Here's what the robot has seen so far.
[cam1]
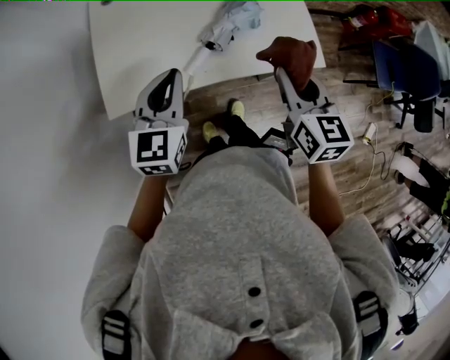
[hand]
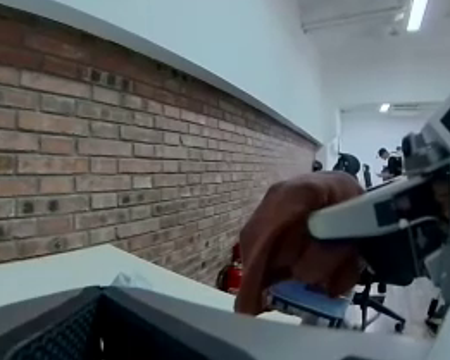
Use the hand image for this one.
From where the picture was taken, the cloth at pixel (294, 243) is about 10.4 inches away.
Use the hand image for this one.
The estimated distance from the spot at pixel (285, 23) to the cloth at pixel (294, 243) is 112.6 inches.
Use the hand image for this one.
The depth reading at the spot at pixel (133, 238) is 37.5 inches.
